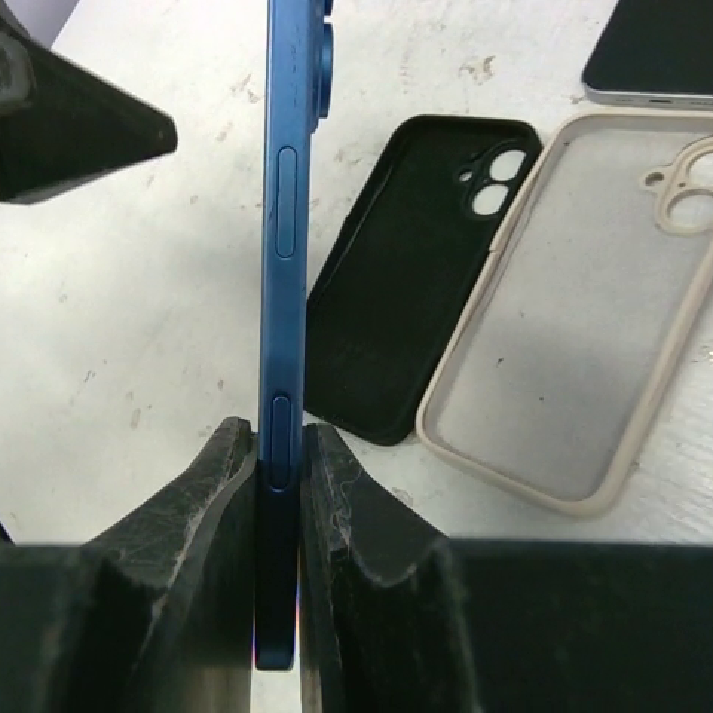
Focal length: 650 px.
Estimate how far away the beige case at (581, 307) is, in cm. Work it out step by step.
Physical size ≈ 15.4 cm
Edges: (503, 486), (667, 114)
Size in pixels = √((667 − 503)² + (486 − 114)²) = 407 px
Distance = focal length × physical size / size in pixels = 650 × 15.4 / 407 = 24.6 cm
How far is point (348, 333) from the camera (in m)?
0.296
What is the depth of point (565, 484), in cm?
21.9
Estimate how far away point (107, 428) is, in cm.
37.9
